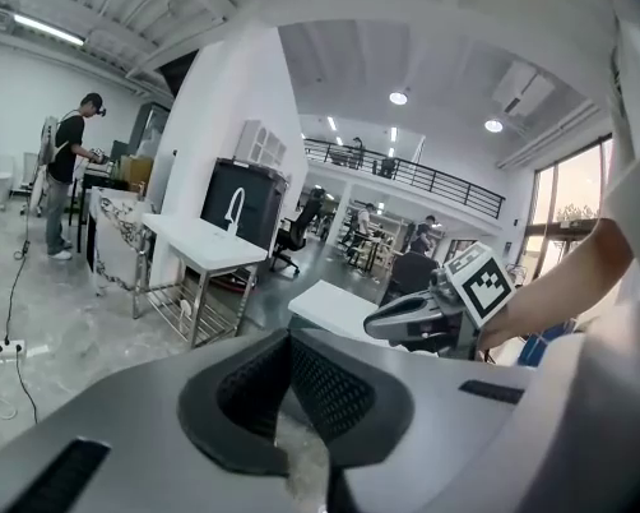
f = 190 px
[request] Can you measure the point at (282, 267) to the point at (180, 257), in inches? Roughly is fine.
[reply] 68 in
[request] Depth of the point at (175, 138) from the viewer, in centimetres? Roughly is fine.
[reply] 147 cm
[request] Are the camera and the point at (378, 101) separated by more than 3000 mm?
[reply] yes
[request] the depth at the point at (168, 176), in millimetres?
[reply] 1595 mm
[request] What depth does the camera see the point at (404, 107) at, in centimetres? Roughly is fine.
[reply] 523 cm
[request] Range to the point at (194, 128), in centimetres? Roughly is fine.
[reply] 102 cm
